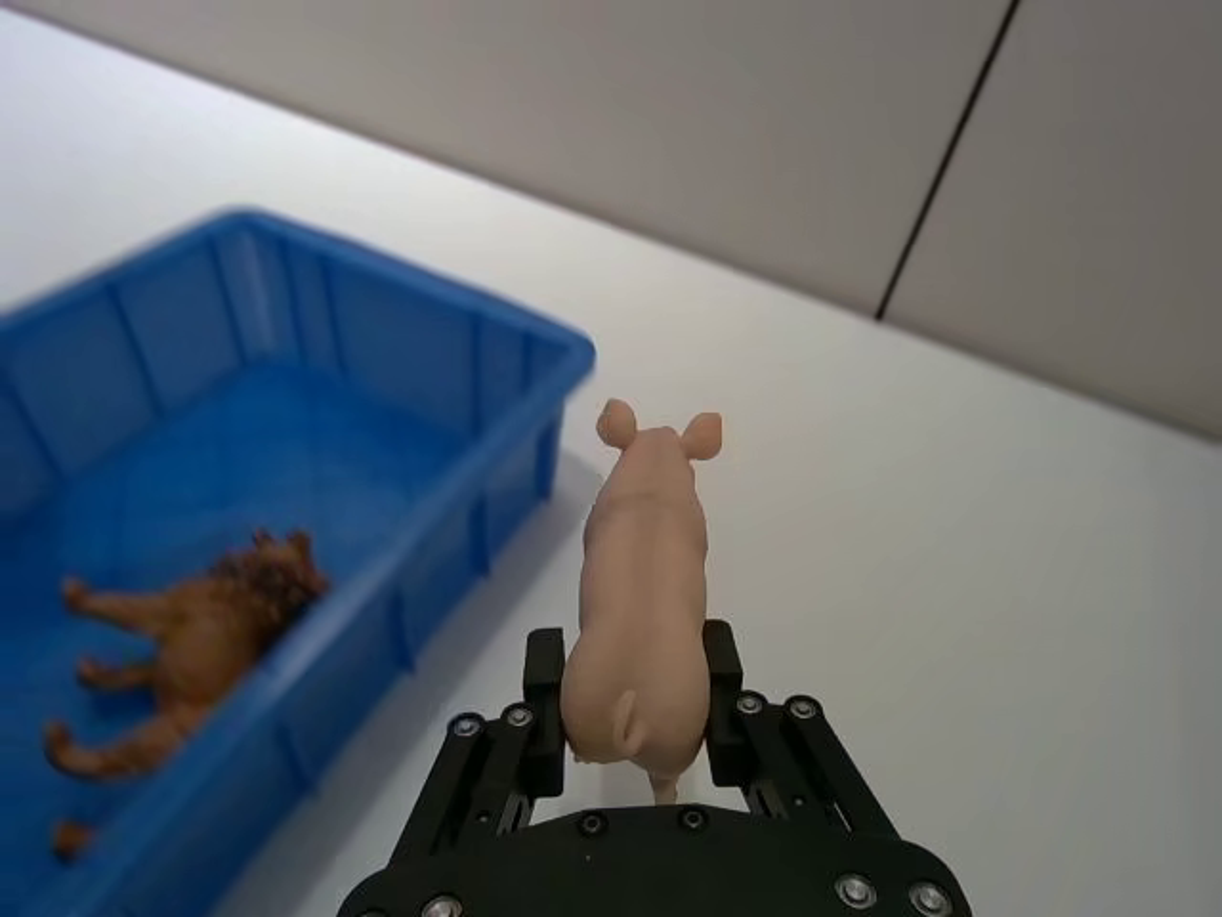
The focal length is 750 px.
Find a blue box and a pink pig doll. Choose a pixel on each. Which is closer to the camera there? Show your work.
Blue box: at (487, 335), depth: about 29.8 cm
Pink pig doll: at (644, 554), depth: about 16.3 cm
Depths: 16.3 < 29.8
Answer: pink pig doll
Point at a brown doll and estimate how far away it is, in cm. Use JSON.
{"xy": [193, 660], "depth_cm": 21.5}
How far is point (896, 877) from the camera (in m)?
0.099
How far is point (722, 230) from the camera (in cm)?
48.3
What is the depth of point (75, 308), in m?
0.263
